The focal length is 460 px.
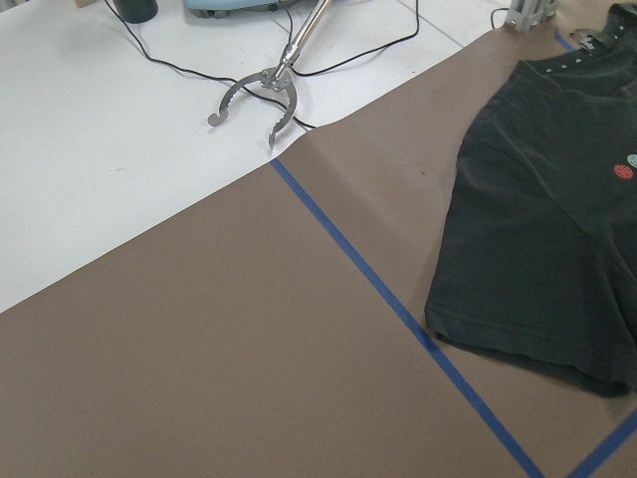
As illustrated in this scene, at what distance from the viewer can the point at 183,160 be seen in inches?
25.93

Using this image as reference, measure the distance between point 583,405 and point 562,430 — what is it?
0.094 ft

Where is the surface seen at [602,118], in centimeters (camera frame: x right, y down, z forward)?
(32.2, -14.0, 52.3)

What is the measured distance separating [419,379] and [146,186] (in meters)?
0.449

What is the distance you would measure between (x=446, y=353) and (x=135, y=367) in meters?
0.274

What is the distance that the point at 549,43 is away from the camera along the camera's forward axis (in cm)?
59.1

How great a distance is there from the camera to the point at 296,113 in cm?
69.4

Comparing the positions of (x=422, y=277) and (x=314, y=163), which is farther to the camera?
(x=314, y=163)

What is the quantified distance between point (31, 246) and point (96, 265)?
0.667 ft

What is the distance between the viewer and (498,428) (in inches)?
14.62

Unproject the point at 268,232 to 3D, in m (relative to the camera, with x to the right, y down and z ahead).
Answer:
(-0.052, -0.009, 0.473)

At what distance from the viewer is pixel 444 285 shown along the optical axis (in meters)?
0.431

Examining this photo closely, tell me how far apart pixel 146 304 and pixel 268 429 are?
6.52 inches

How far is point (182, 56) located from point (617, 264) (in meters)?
0.695

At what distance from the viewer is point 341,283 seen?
0.442 meters

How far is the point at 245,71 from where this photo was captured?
0.747m

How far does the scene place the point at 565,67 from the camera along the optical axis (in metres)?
0.568

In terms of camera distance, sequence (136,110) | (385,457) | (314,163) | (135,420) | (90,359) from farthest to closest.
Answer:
(136,110) → (314,163) → (90,359) → (135,420) → (385,457)

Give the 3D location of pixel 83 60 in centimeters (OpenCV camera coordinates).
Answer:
(-39.9, -30.7, 78.1)

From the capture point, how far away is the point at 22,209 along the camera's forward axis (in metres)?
0.630

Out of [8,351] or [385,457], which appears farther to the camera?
[8,351]

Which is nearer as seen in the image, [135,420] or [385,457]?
[385,457]

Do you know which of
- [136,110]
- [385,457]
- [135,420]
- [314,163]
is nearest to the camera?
[385,457]
